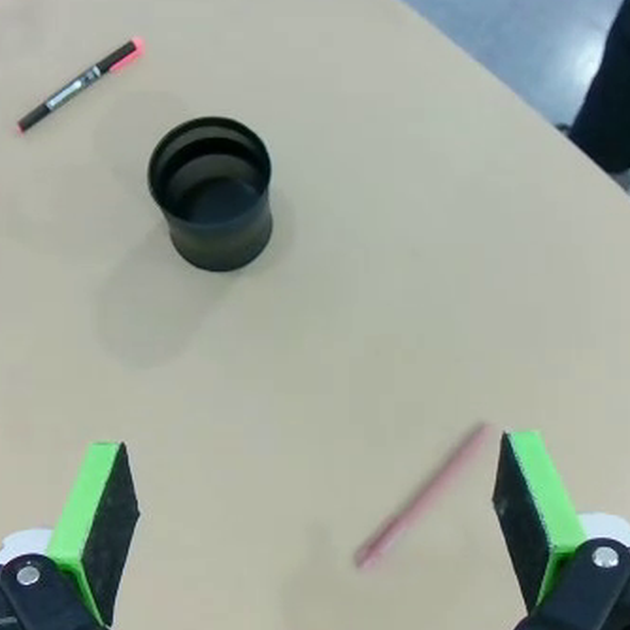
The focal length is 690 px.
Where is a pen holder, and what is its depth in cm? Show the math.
Position in the image: (210, 166)
Endpoints: (208, 117), (213, 270)
Size in the image = √((213 − 208)² + (270 − 117)²) = 153 px
Physical size ≈ 11.5 cm
Depth = focal length × physical size / size in the image = 690 × 11.5 / 153 = 51.9 cm
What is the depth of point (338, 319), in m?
0.521
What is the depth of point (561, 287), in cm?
53.4
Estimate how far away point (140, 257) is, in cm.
53.1
